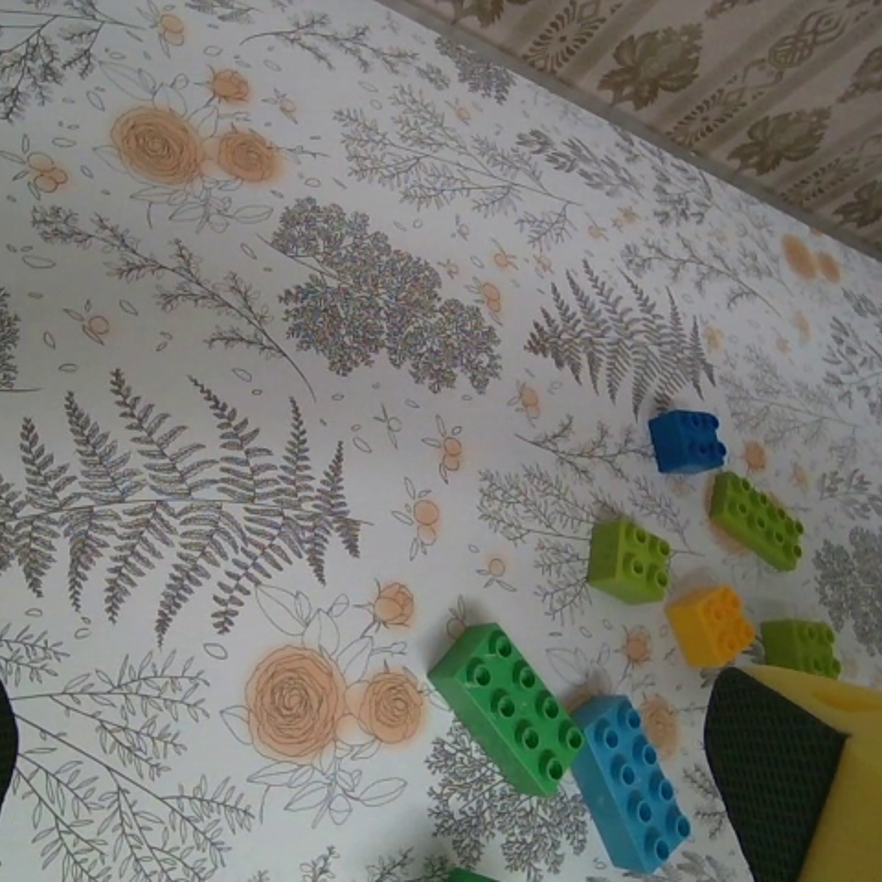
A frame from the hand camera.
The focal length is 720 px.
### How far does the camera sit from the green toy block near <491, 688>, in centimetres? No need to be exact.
Depth: 28 cm.

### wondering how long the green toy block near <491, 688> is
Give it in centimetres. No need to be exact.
Maybe 7 cm.

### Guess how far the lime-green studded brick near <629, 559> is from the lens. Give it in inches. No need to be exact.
13 in from the camera.

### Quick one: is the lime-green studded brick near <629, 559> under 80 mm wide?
yes

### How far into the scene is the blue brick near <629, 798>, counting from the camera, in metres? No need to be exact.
Roughly 0.30 m.

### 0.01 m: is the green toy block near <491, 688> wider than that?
yes

